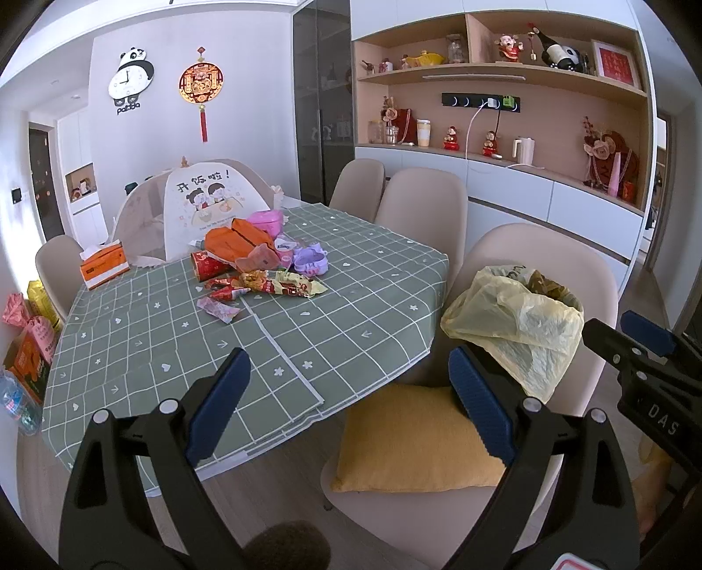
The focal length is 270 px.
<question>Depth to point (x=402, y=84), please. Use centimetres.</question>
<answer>about 144.7cm</answer>
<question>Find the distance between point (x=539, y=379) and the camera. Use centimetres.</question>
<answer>about 31.8cm</answer>
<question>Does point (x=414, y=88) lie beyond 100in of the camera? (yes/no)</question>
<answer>no</answer>
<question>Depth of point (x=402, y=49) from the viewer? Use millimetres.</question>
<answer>about 1273mm</answer>
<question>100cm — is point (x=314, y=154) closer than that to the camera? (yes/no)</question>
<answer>no</answer>
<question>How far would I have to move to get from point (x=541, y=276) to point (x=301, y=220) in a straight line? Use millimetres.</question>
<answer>about 683mm</answer>
